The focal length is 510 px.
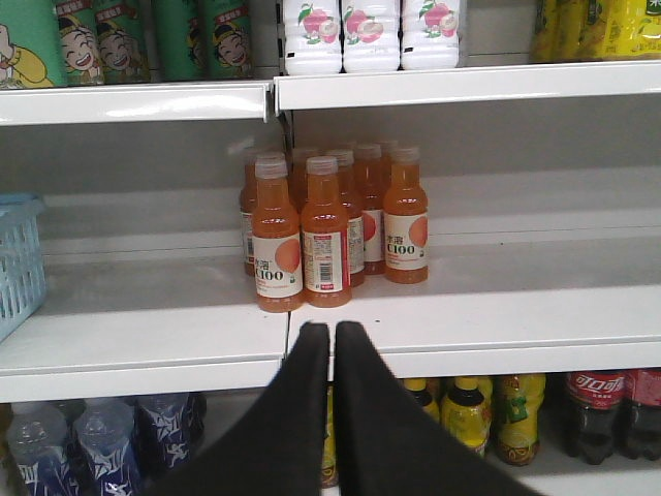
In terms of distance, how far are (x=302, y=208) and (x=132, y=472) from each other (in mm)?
434

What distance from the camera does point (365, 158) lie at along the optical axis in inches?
29.38

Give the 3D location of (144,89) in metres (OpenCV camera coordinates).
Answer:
(-0.168, -0.132, 0.471)

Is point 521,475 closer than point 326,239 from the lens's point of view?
No

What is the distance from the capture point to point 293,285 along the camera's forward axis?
670 millimetres

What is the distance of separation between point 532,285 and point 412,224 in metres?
0.190

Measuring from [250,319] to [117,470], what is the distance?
0.278 m

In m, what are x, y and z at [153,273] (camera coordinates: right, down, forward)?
(-0.279, 0.064, 0.822)

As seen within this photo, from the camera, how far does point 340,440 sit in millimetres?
94

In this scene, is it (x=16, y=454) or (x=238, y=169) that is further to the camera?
(x=238, y=169)

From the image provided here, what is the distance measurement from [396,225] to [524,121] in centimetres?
30.8

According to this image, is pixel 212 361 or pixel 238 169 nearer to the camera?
pixel 212 361

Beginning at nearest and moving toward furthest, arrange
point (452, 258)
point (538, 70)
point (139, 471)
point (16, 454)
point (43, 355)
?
point (538, 70) → point (43, 355) → point (16, 454) → point (139, 471) → point (452, 258)

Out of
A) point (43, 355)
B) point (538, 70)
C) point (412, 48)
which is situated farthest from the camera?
point (43, 355)

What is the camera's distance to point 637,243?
34.20 inches

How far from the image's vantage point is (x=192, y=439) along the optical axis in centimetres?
81.6

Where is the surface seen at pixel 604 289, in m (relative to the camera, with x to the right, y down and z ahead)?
(0.378, 0.077, 0.700)

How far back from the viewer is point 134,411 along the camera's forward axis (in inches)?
28.23

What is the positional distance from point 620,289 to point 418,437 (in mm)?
737

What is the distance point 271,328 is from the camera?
0.634 meters

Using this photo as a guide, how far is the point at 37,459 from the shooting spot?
0.670 meters

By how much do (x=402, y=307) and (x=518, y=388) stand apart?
23.5 centimetres

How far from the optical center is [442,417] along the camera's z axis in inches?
27.53
